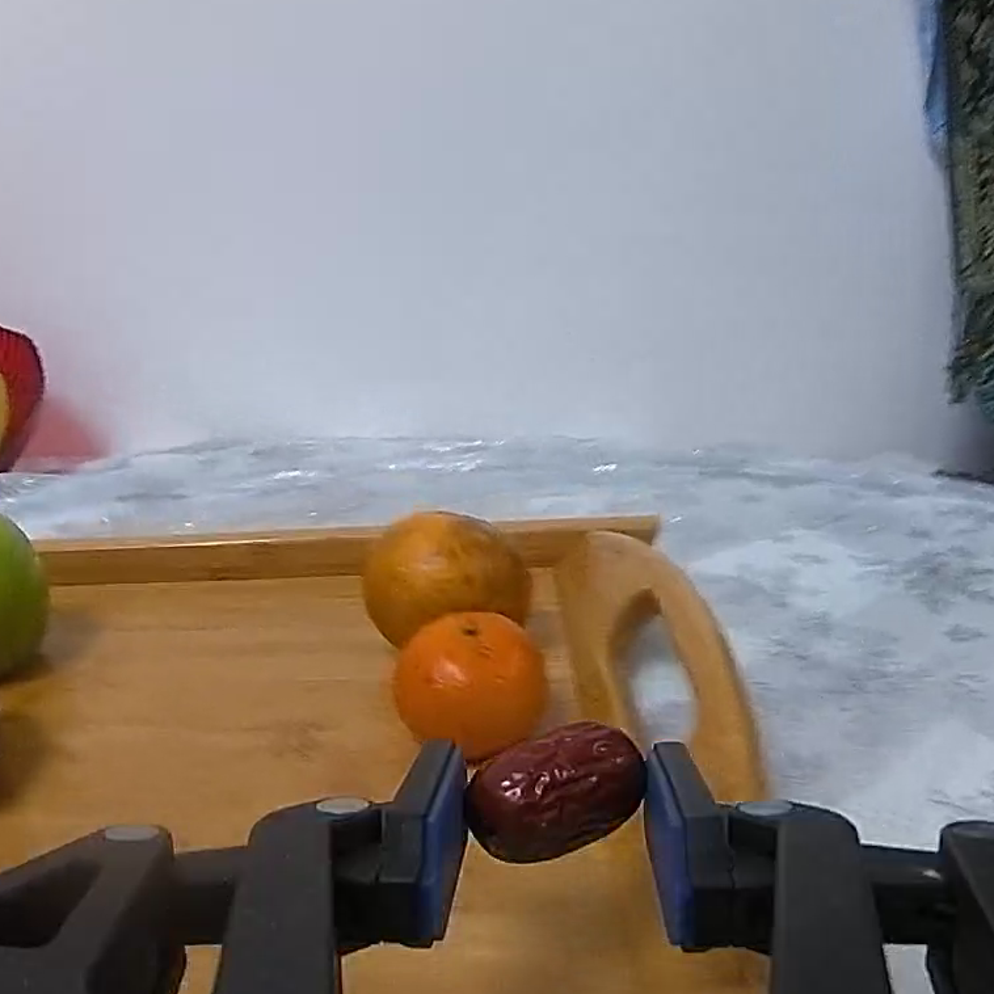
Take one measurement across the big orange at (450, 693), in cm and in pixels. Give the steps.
Actual span ≈ 4.2 cm
Endpoints: (403, 719), (538, 647)
Span in the image = √((538 − 403)² + (719 − 647)²) = 153 px
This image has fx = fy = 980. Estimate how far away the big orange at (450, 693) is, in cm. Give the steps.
Distance = focal length × actual span / span in the image = 980 × 4.2 / 153 = 26.9 cm
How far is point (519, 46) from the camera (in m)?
0.67
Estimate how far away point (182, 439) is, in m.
0.75
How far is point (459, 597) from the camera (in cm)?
28.8
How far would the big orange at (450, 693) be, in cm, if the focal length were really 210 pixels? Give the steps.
Distance = focal length × actual span / span in the image = 210 × 4.2 / 153 = 5.8 cm
